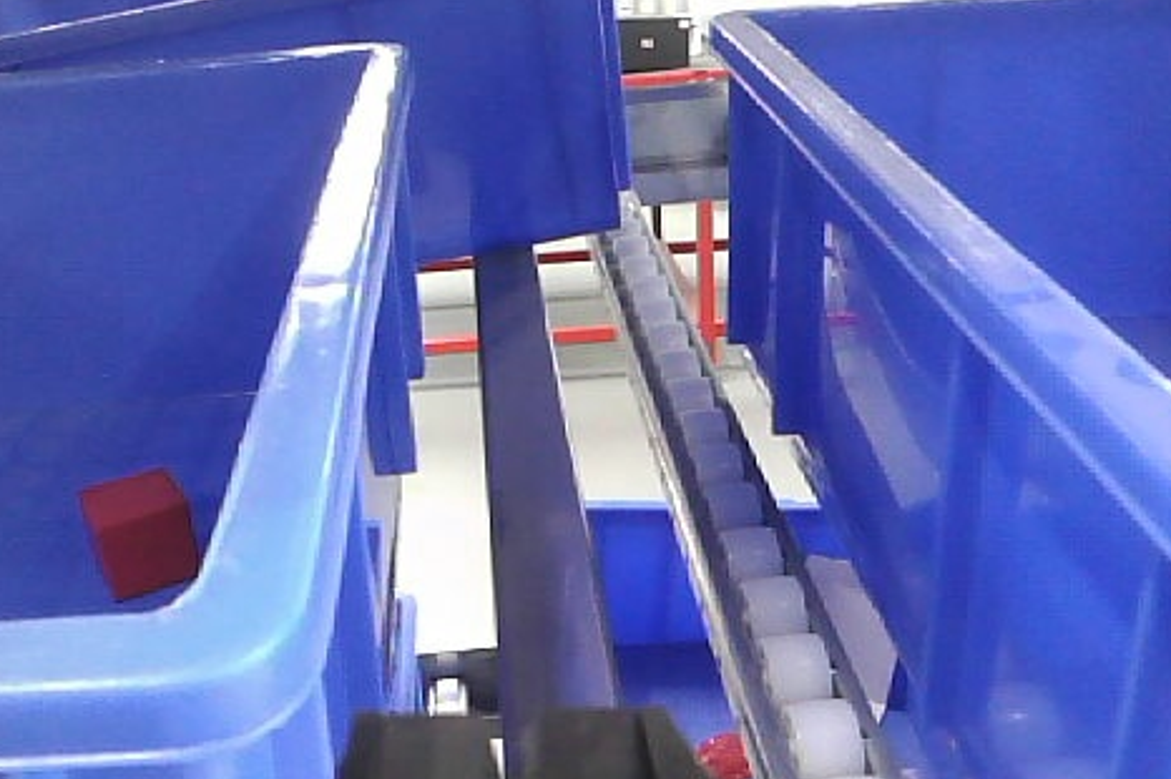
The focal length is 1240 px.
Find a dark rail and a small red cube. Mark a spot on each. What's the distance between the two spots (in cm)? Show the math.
Dark rail: at (541, 501), depth ≈ 49.6 cm
Small red cube: at (139, 531), depth ≈ 48.6 cm
Gap across the image ≈ 15.7 cm
Depth gap = 49.6 - 48.6 = 1.0 cm
Distance = sqrt(gap across the image^2 + depth gap^2) = sqrt(15.7^2 + 1.0^2) = 15.7 cm
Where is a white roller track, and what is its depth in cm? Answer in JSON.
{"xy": [757, 626], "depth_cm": 46.2}
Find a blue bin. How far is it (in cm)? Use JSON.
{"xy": [280, 626], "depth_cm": 17.8}
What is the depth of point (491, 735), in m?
0.11
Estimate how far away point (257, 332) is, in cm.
63.3
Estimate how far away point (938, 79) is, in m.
0.57
